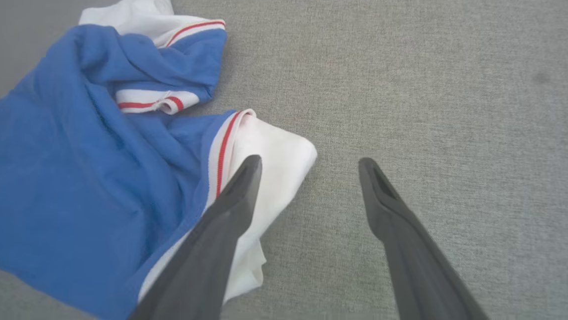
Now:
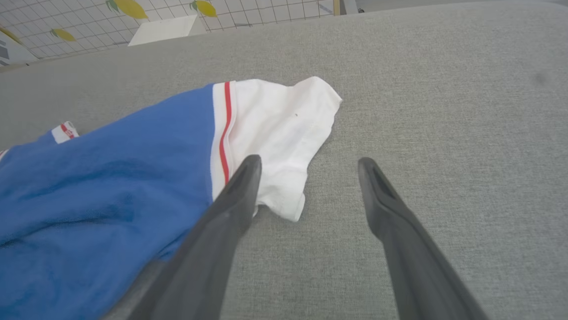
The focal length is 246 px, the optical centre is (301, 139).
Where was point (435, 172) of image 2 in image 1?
[524, 117]
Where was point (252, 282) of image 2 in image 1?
[301, 212]
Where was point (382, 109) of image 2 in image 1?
[466, 34]
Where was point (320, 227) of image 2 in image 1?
[381, 163]
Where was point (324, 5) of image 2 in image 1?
out of view
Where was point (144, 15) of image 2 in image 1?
out of view
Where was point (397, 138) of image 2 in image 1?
[483, 72]
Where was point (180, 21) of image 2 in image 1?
out of view
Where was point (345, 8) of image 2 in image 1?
out of view
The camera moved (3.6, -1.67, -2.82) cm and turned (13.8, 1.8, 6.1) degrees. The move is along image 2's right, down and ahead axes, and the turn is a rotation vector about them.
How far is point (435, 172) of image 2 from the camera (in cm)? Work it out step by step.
Match in image 1: (524, 117)
Lens distortion: small
Without the rotation = (524, 117) rotated by (-13.8, -1.8, -6.1) degrees = (509, 154)
Shift in x = 509 − 435 = 74 px
Pixels from centre = 509 − 301 = 208 px
Depth = (focal length × move right − pixels from centre × move ahead) / shift = (246 × 3.6 − 208 × (-2.82)) / 74 = (885.6 − (-586.56)) / 74 = 1472.16 / 74 = 19.9 cm
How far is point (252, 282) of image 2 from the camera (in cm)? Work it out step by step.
Match in image 1: (301, 212)
Lens distortion: small
Without the rotation = (301, 212) rotated by (-13.8, -1.8, -6.1) degrees = (305, 283)
Shift in x = 305 − 252 = 53 px
Pixels from centre = 305 − 301 = 4 px
Depth = (focal length × move right − pixels from centre × move ahead) / shift = (246 × 3.6 − 4 × (-2.82)) / 53 = (885.6 − (-11.28)) / 53 = 896.88 / 53 = 16.9 cm
